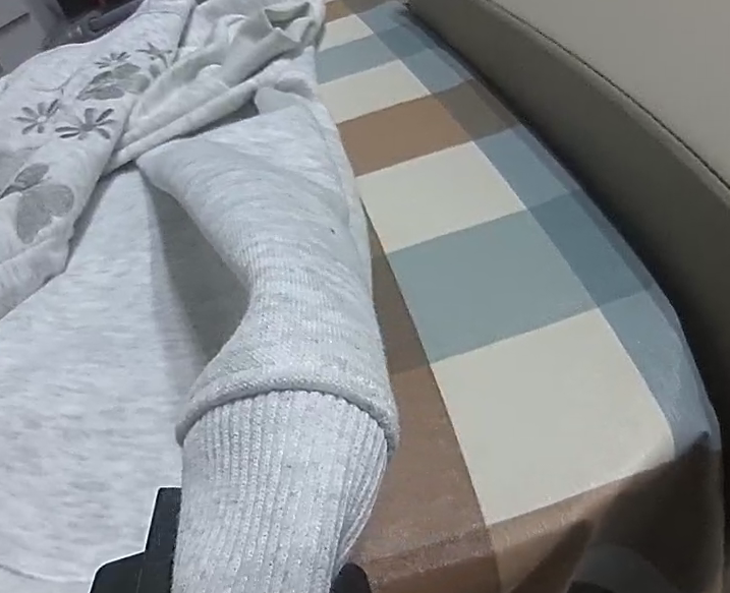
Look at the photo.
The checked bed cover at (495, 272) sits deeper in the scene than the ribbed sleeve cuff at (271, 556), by 0.148m.
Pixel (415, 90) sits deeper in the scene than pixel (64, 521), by 0.177m.
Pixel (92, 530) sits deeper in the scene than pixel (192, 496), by 0.078m.
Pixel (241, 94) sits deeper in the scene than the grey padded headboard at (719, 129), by 0.175m.
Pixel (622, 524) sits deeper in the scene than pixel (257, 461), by 0.082m.
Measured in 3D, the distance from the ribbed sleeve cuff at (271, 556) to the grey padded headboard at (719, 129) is 0.194m.
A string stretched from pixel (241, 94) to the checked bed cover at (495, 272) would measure 0.208m.
